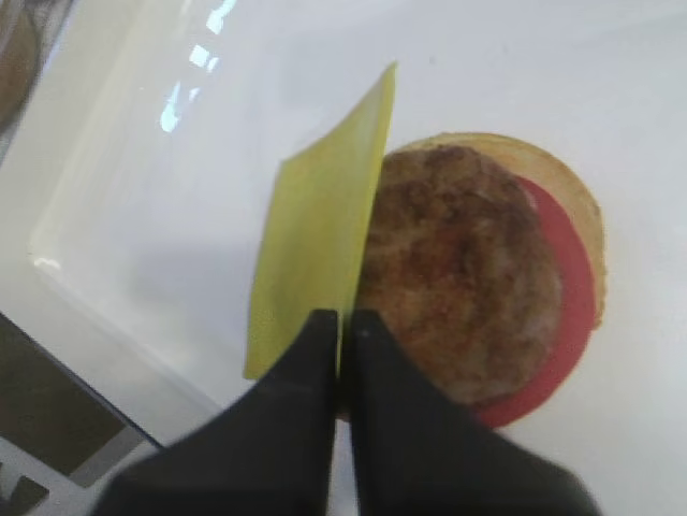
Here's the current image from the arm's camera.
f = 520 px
Query: What depth does the camera see the spot at pixel (148, 95) at?
Result: 24.2 centimetres
Query: What depth does the camera see the spot at pixel (583, 458) at?
Result: 17.8 centimetres
Query: What depth does the camera see the spot at pixel (543, 163) at?
Result: 16.8 centimetres
Query: What depth does the camera see the spot at pixel (126, 320) at?
Result: 24.0 centimetres
Query: What depth does the camera see the spot at pixel (662, 205) at?
Result: 17.4 centimetres
Query: What depth does the camera see the spot at pixel (220, 299) at?
Result: 22.5 centimetres
Query: From the camera, how far is the spot at pixel (569, 122)?
Result: 18.4 centimetres
